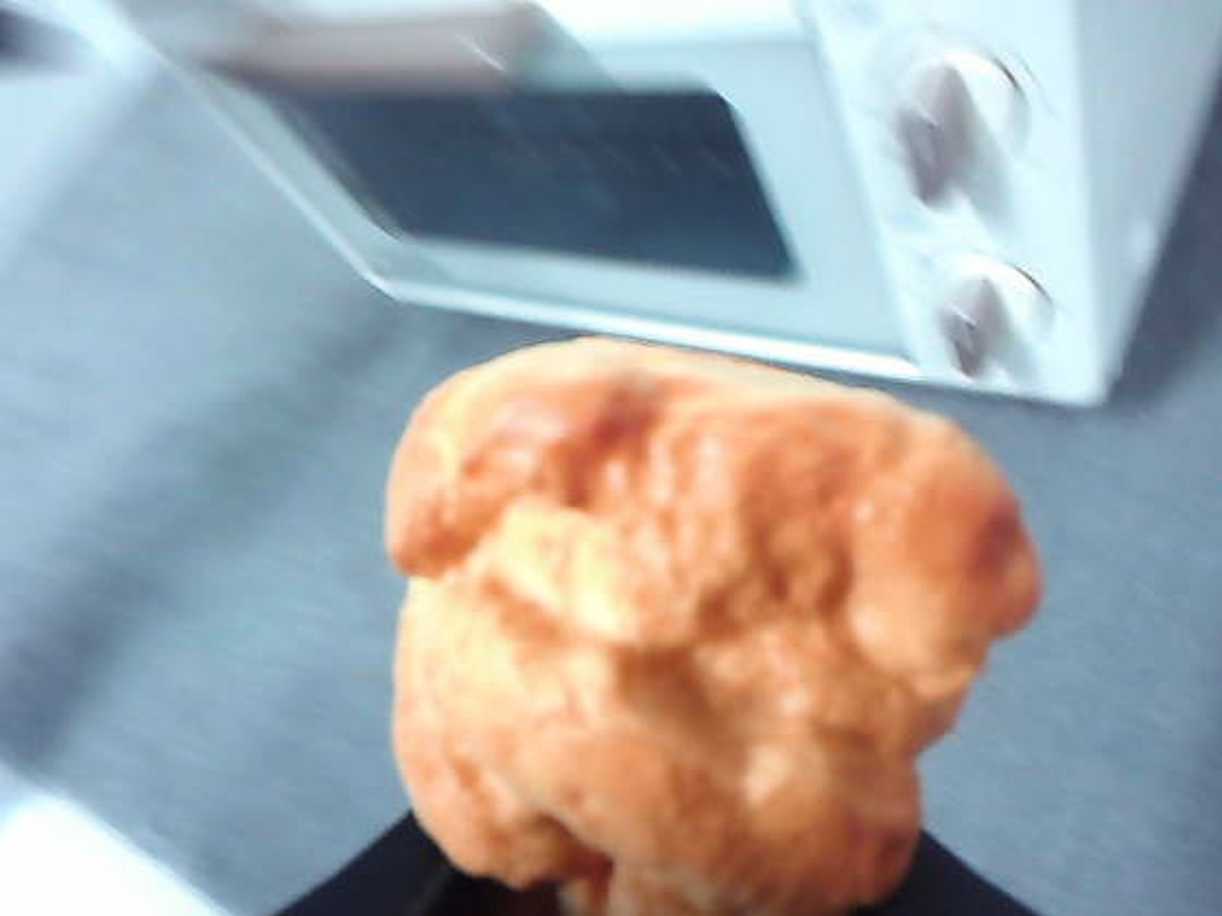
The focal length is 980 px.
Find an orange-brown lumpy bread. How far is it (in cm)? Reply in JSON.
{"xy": [696, 637], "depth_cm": 7.2}
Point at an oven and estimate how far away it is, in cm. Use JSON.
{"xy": [805, 173], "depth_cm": 29.7}
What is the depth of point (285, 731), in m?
0.44
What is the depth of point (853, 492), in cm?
7.3
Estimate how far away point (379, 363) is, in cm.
53.4
